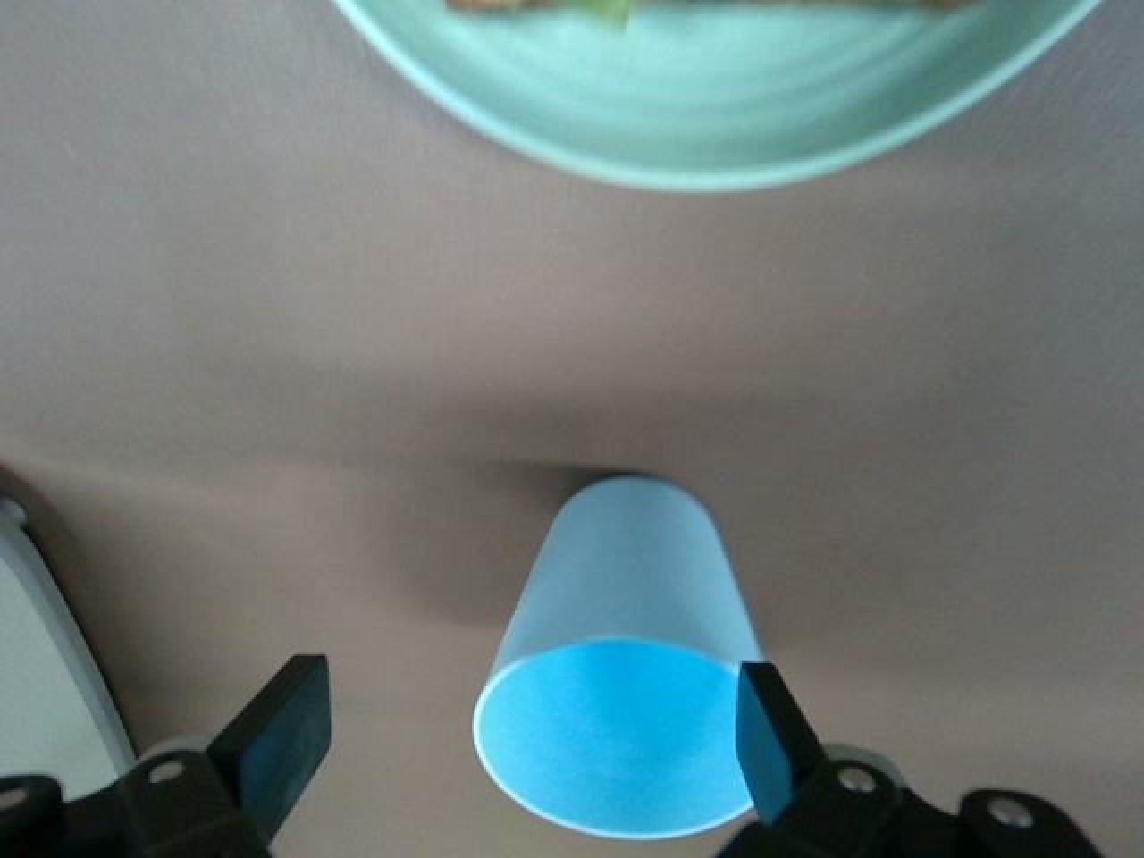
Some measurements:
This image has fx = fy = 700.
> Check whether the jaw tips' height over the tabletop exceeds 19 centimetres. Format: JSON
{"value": false}
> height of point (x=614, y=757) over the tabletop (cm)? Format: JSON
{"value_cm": 6.5}
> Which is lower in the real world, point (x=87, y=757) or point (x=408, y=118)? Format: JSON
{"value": "point (x=408, y=118)"}
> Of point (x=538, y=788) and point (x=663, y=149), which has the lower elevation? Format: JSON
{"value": "point (x=663, y=149)"}
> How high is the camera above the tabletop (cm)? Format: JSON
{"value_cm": 19.4}
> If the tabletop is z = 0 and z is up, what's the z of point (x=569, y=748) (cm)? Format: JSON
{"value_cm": 6.4}
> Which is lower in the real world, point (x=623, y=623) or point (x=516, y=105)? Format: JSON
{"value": "point (x=516, y=105)"}
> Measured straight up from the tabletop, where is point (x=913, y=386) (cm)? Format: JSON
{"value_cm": 0.0}
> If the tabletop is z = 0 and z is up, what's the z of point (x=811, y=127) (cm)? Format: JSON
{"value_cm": 1.6}
